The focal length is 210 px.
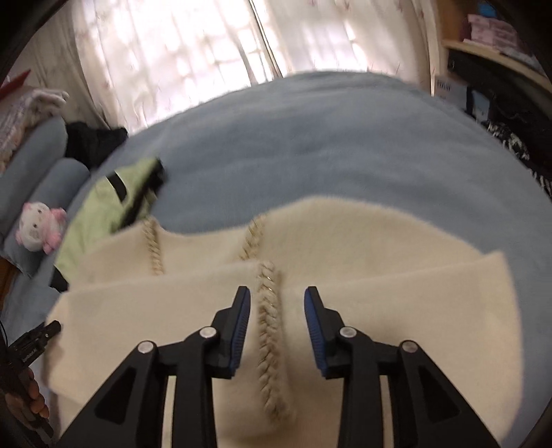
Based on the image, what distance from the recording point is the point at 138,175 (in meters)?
0.322

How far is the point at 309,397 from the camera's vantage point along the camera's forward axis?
0.111 meters

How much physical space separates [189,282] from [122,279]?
0.122 metres

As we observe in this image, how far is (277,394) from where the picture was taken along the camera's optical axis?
0.108 meters

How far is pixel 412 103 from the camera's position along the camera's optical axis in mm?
384

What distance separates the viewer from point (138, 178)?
1.034ft

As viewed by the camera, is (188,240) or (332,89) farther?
(332,89)

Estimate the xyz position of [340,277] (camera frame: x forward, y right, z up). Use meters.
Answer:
(0.171, 0.054, -0.035)

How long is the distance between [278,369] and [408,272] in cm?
13.1

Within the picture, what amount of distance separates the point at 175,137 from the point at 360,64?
951 millimetres

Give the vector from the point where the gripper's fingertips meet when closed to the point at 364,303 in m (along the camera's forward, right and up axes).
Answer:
(0.020, 0.067, -0.016)

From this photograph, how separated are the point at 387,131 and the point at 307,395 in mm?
404

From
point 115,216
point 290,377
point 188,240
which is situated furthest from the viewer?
point 115,216

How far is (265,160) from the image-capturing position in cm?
32.9

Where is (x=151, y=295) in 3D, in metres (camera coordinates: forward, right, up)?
(0.185, -0.130, -0.061)

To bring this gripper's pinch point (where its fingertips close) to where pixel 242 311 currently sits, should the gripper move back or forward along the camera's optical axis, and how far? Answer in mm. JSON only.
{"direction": "back", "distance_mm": 33}

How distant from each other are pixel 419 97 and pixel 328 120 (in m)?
0.375

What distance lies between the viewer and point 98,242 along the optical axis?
242 millimetres

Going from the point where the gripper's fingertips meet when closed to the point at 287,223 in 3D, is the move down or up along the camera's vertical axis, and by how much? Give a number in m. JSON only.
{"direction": "up", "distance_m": 0.049}

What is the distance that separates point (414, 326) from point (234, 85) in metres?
1.173

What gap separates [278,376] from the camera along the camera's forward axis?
0.387ft

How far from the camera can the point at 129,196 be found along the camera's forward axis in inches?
11.70

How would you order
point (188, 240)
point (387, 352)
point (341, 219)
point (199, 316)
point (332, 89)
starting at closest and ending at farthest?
point (387, 352) < point (199, 316) < point (341, 219) < point (188, 240) < point (332, 89)

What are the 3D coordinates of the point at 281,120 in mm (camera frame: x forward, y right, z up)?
(415, 10, 257)

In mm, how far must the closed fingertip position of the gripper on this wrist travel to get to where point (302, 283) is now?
50

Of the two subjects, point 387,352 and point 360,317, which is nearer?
point 387,352
